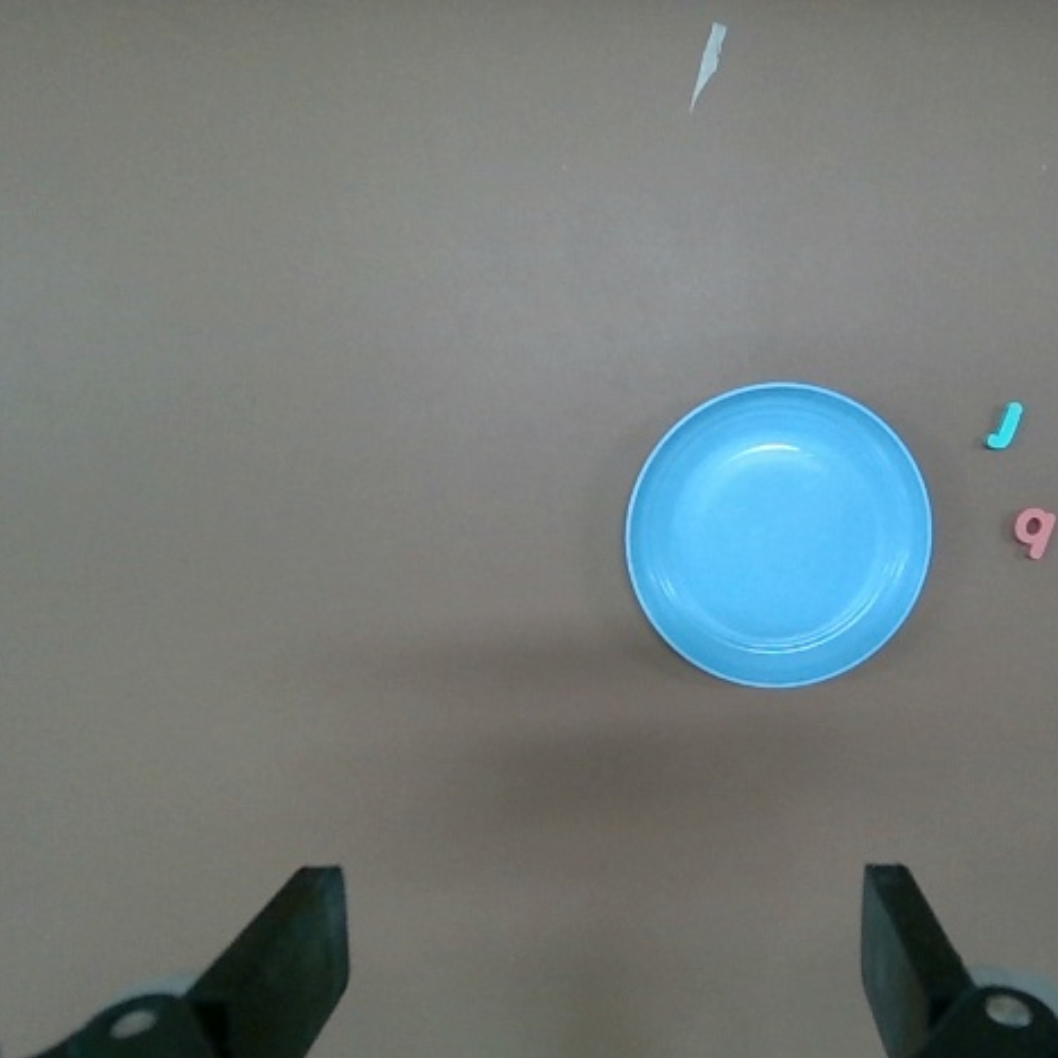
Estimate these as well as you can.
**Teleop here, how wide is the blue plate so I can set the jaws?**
19.6 centimeters

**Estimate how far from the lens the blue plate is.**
58.4 centimeters

